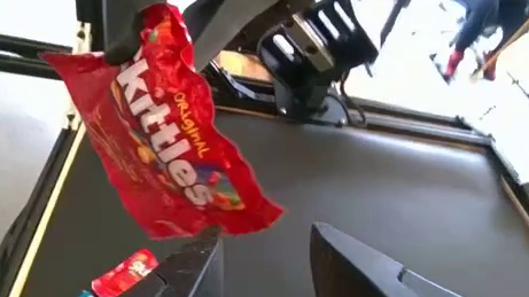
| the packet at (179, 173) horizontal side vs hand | left |
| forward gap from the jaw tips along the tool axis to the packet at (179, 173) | 7 mm |
